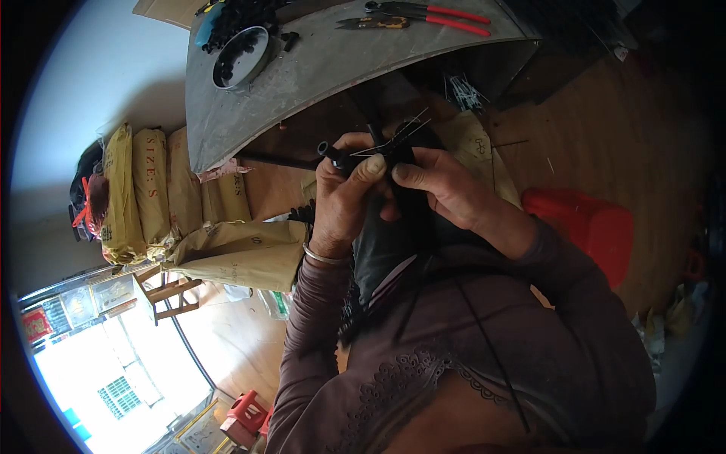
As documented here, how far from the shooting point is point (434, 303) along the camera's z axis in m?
0.254

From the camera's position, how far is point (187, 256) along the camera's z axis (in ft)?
2.867

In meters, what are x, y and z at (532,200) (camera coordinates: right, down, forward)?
(0.747, -0.112, 0.852)

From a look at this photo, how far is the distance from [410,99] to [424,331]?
1.063 m

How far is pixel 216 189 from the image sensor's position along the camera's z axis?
108.0 centimetres

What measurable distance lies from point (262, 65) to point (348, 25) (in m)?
0.168

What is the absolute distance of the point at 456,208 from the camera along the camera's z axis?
0.216 m

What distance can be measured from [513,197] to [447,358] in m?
1.038

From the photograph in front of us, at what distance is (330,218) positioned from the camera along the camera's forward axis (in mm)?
233

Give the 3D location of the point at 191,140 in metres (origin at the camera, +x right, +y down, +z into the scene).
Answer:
(-0.388, -0.188, 0.380)

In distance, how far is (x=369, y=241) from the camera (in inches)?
18.89

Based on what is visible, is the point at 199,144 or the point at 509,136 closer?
the point at 199,144

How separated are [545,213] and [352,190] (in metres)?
0.866

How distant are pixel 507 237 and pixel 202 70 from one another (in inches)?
27.24

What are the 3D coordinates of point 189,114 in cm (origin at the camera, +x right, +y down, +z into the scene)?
(-41.2, -25.5, 37.7)

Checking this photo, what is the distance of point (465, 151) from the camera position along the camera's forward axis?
3.235 feet

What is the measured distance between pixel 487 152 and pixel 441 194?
0.953m

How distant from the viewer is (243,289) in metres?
1.447

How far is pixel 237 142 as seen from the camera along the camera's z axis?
35.0 cm
